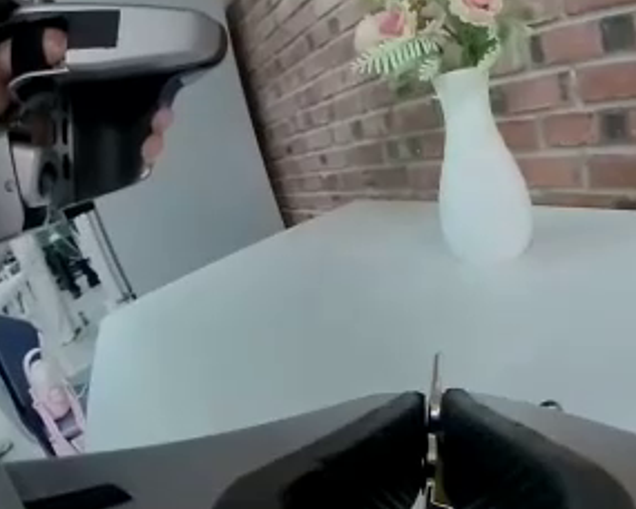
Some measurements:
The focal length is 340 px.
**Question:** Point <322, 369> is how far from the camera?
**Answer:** 0.297 m

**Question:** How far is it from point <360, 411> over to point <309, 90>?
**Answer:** 0.894 m

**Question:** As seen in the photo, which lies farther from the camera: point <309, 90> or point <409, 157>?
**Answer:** point <309, 90>

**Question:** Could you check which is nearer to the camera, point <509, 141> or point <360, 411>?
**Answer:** point <360, 411>

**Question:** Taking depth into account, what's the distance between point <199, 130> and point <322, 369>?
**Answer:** 0.905 m

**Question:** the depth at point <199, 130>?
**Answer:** 0.992 m

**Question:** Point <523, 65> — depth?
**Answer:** 0.370 m

